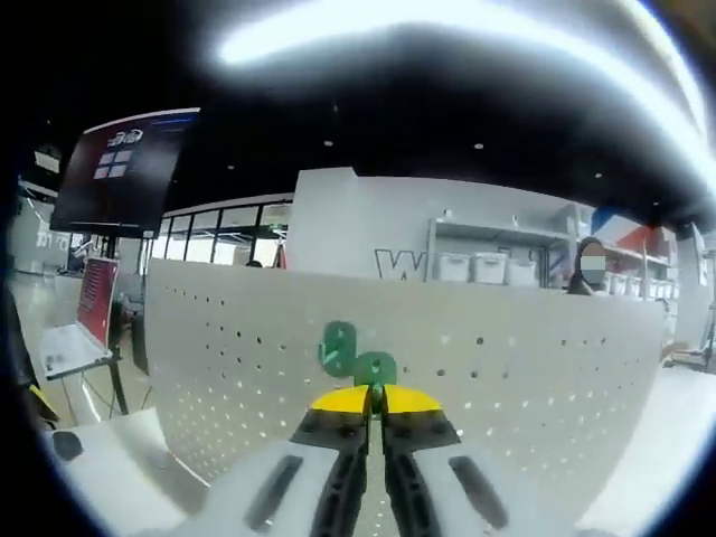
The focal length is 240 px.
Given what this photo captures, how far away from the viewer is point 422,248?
2.606 m

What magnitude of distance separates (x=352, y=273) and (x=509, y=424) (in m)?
2.552

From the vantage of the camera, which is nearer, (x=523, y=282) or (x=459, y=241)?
(x=523, y=282)

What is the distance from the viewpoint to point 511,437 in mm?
136

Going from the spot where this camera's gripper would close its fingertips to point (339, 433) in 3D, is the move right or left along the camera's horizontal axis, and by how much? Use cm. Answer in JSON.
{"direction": "left", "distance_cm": 2.2}

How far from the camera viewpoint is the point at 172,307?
217 mm

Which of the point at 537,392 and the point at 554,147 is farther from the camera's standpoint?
the point at 554,147

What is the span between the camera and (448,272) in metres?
1.975

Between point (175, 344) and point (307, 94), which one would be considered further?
point (307, 94)

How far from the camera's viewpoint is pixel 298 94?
166.4 cm

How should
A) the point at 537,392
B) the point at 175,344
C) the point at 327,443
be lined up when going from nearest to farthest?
1. the point at 327,443
2. the point at 537,392
3. the point at 175,344

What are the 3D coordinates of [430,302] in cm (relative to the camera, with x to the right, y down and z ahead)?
(4.0, 2.0, 16.1)

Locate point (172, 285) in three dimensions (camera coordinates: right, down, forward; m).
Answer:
(-0.252, 0.014, 0.219)

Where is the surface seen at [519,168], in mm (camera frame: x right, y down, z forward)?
(1757, -1268, 2226)

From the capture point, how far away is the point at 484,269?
188.6 centimetres

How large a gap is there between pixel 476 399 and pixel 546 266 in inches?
116.04

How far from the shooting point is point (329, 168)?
2814 millimetres

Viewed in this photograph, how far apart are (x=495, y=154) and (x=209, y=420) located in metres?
2.902

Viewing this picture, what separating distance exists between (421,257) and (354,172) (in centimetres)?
138.9

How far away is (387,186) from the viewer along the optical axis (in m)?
2.768

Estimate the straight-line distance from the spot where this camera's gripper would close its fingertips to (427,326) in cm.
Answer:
4.7

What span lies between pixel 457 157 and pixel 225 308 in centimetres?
274.3

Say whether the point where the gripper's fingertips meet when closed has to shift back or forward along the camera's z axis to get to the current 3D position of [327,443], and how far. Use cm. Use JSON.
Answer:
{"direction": "back", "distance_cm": 7.1}

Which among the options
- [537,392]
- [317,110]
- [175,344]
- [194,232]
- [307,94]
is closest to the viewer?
[537,392]

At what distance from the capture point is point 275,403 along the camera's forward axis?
0.581 feet

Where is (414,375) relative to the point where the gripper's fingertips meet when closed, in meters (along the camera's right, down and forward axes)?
(0.019, 0.017, 0.030)

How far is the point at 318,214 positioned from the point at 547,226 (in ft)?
9.454
